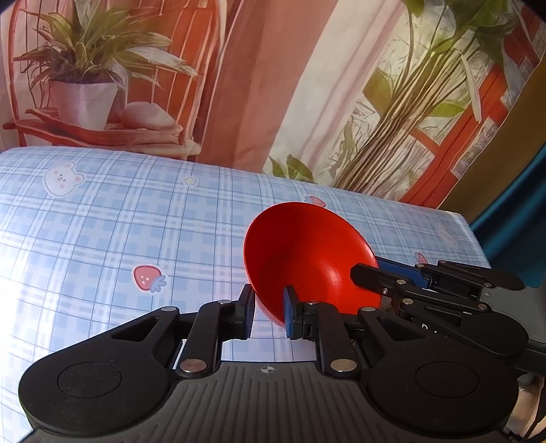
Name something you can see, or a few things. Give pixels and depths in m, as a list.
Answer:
- checked tablecloth (102, 222): 0.198 m
- red bowl (307, 256): 0.224 m
- printed backdrop curtain (259, 85): 0.294 m

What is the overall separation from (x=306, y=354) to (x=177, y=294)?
0.364 feet

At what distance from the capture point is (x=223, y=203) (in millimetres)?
259

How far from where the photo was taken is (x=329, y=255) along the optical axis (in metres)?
0.223

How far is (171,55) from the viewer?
24.3 cm

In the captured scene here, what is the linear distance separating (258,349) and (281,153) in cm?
29.0

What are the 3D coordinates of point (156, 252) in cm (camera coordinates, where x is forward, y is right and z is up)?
(20.1, -9.4, -2.0)

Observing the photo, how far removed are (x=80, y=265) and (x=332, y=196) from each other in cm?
29.9

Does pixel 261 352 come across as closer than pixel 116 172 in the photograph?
Yes

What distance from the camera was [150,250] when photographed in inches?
7.86

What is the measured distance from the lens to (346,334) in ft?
0.249

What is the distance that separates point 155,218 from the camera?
8.70 inches

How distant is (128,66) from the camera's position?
0.242 metres

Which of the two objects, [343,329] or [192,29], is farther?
[192,29]

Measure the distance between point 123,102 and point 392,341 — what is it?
15.08 inches

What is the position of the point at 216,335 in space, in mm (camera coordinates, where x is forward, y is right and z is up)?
(75, -16, -34)

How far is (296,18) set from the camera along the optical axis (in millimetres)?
217

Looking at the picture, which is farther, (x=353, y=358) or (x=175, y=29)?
(x=175, y=29)
